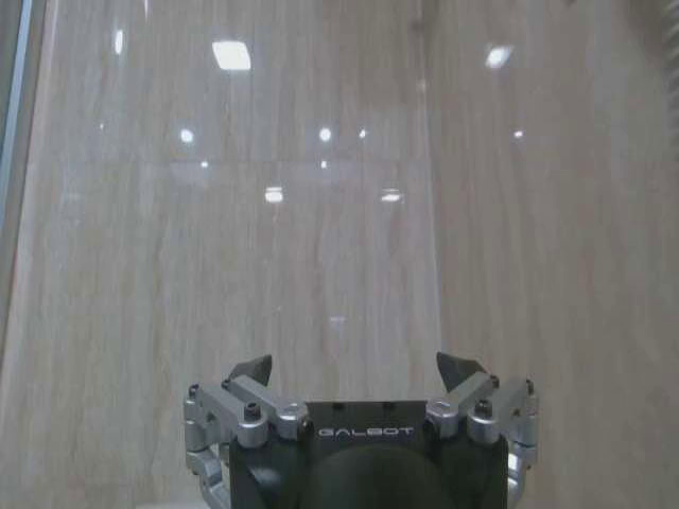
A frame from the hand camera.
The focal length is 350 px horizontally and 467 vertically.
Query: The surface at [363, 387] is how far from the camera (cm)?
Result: 64.9 centimeters
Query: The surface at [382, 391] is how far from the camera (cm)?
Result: 65.1 centimeters
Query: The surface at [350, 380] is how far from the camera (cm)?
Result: 64.9 centimeters
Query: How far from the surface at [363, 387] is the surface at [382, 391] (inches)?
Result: 1.5 inches
